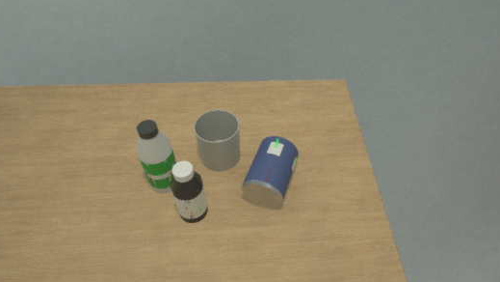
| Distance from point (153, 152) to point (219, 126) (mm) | 160 |
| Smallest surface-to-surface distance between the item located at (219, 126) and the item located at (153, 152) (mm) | 45 |
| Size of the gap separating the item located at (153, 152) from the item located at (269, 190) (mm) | 121 |
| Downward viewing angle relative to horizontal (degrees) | 49 |
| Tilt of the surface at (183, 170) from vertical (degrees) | 89 |
